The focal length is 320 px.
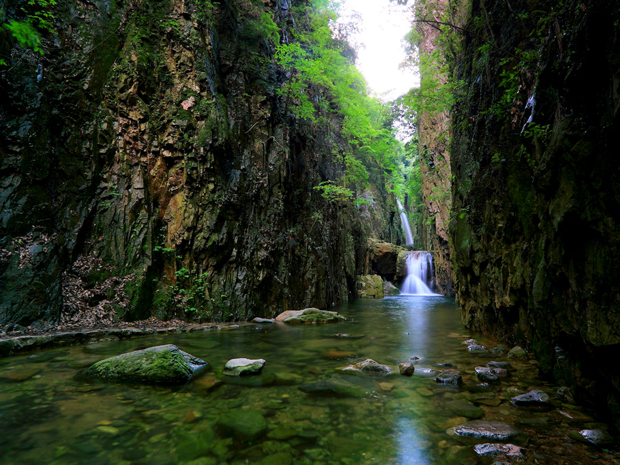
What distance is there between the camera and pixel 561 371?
3.67 m

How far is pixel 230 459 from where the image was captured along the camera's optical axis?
7.63ft

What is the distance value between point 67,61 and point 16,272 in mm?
5619

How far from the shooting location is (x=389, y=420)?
9.91 feet

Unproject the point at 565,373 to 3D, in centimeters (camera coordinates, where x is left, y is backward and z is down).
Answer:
(-276, -355, 153)

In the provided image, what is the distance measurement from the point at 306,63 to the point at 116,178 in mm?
8812

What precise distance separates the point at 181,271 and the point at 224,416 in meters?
6.46

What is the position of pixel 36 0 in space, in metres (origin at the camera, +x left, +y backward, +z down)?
(6.84, -7.58, -5.80)

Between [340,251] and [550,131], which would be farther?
[340,251]

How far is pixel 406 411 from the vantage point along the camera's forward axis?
3204mm

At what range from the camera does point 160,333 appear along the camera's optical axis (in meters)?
7.27

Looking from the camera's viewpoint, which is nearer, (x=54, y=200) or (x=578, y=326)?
(x=578, y=326)

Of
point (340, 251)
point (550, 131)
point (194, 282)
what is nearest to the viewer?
point (550, 131)

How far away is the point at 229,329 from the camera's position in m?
8.23

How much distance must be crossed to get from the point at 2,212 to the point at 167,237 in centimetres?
350

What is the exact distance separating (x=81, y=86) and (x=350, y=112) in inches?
511

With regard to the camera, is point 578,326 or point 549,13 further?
point 549,13

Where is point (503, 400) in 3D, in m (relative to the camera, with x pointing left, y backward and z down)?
(-2.02, -3.41, 1.76)

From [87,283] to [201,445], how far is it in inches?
264

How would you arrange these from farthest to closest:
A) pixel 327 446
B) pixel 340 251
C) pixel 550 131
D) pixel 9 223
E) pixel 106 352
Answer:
pixel 340 251
pixel 9 223
pixel 106 352
pixel 550 131
pixel 327 446

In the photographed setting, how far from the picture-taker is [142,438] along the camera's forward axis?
2.58 m

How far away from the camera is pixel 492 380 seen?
3965mm

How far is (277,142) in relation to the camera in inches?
489
